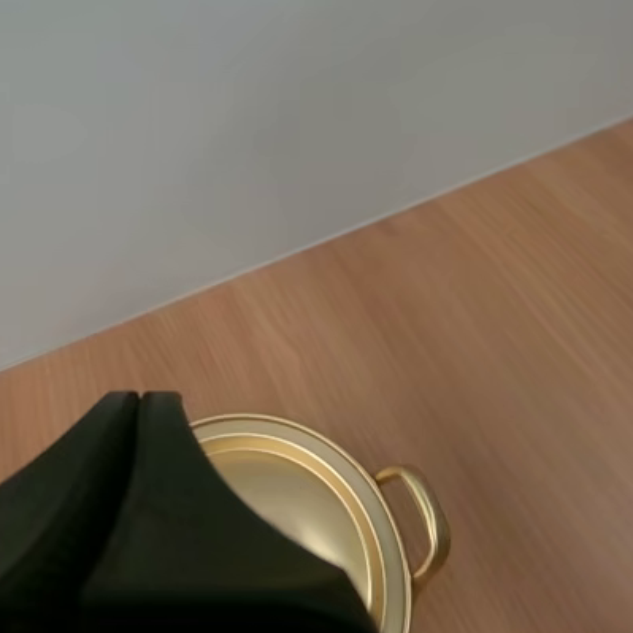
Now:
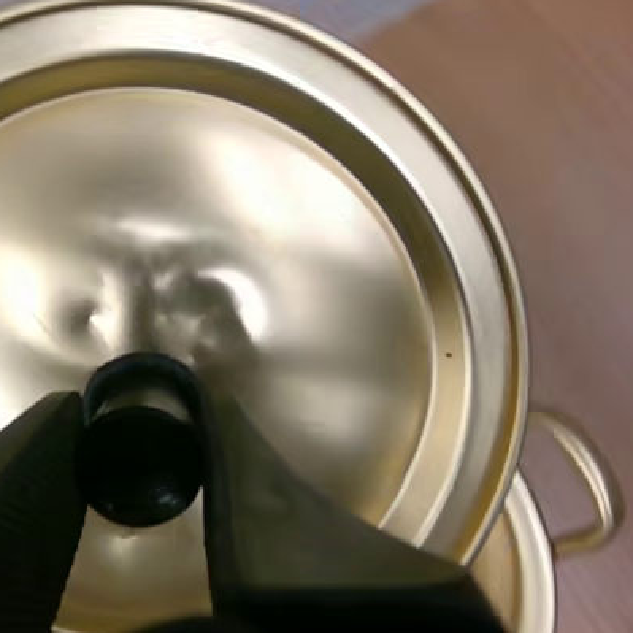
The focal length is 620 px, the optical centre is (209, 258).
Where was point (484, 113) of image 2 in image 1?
[421, 294]
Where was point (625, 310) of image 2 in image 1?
[520, 445]
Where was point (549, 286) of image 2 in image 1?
[461, 421]
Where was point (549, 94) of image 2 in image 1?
[470, 285]
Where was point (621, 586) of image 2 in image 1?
out of view
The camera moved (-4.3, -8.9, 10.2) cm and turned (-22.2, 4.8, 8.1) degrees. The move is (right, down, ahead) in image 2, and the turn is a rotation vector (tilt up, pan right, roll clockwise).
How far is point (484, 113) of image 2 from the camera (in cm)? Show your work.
In image 1: (421, 294)
Lens distortion: small
With the camera's turn undone = (421, 294) rotated by (22.2, -4.8, -8.1) degrees = (361, 20)
Disparity in x = 361 - 484 = -123 px
Pixels from centre = 361 - 209 = 152 px
Depth = (focal length * move right - pixels from centre * move ahead) / disparity = (620 * (-4.3) - 152 * 10.2) / (-123) = (-2666 - 1550.4) / (-123) = -4216.4 / (-123) = 34.3 cm
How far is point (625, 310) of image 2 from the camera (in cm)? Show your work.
In image 1: (520, 445)
Lens distortion: too large to triangulate
Depth by eye: about 30.2 cm
